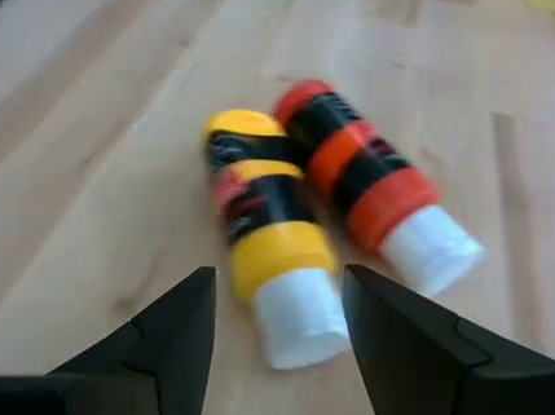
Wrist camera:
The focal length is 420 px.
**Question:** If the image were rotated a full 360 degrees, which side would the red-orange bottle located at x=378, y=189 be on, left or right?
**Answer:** right

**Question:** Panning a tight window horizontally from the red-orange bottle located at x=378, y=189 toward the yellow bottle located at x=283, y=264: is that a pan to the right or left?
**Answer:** left

